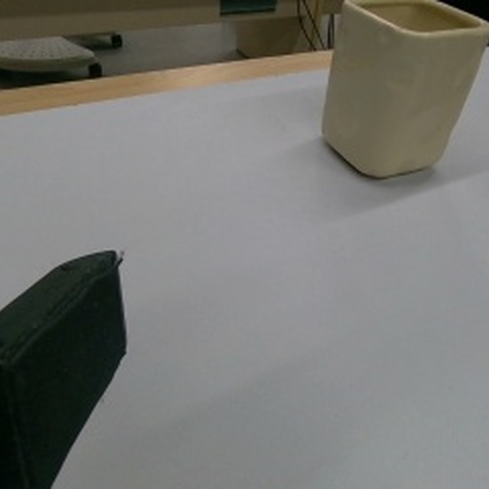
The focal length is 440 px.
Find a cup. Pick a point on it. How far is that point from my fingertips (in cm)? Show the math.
Where the fingertips would meet: pixel (309, 273), depth ~ 11.4 cm
Cup: pixel (410, 45), depth ~ 26.2 cm
Ahead = object depth - fingertip depth = 26.2 - 11.4 = 14.8 cm
Right of the fingertips ~ 7.3 cm
Down from the fingertips ~ -12.6 cm
Straight-line distance = sqrt(ahead**2 + right**2 + down**2) = sqrt(14.8**2 + 7.3**2 + (-12.6)**2) = 20.8 cm
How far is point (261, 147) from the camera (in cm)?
35.4
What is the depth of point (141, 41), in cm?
205.9
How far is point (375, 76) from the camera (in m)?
0.284
